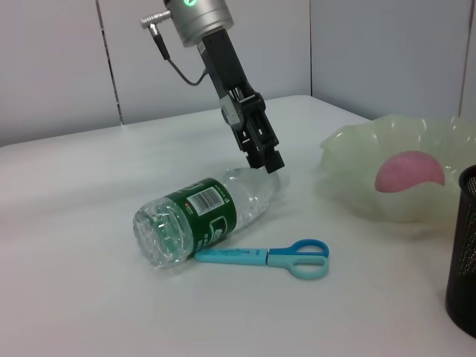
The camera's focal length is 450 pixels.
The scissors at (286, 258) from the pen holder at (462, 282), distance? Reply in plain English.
About 5.7 inches apart.
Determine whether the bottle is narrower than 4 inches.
Yes
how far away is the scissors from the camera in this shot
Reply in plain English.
16.0 inches or so.
